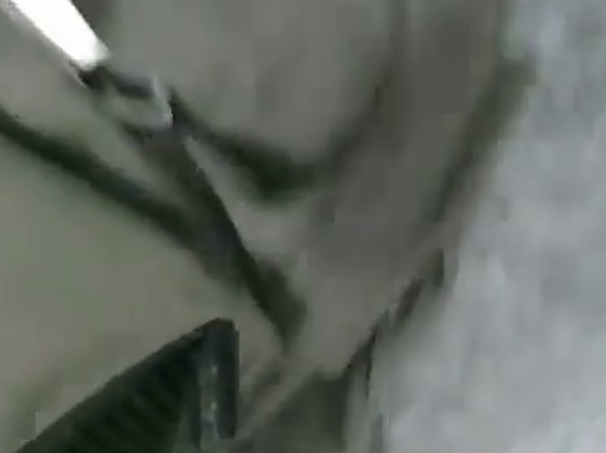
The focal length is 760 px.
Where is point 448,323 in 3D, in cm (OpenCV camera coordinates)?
(4.0, 2.6, 20.8)

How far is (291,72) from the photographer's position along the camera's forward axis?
7.11 inches

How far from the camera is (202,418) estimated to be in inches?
4.72

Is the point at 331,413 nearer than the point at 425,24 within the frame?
No

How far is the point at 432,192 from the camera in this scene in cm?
19.0

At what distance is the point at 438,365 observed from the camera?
214 millimetres

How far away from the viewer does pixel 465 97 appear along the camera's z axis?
0.597ft

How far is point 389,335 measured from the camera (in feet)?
0.687

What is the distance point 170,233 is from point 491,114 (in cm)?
8.5

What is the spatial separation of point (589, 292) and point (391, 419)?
66mm

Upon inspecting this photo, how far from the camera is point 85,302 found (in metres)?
0.202

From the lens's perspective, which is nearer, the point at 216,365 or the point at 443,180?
the point at 216,365

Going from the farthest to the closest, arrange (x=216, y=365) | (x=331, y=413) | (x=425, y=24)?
1. (x=331, y=413)
2. (x=425, y=24)
3. (x=216, y=365)

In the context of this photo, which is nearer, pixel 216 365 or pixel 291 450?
pixel 216 365

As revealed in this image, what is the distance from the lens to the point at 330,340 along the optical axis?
0.207 m

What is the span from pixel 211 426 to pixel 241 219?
0.260 ft

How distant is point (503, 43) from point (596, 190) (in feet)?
0.151

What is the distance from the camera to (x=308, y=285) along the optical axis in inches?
7.95

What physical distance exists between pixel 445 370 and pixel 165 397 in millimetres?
121

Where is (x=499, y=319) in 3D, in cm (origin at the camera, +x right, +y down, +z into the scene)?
(5.3, 2.5, 20.8)

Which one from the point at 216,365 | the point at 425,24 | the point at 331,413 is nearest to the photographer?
the point at 216,365

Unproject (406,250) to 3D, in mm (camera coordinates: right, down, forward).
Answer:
(27, 6, 196)
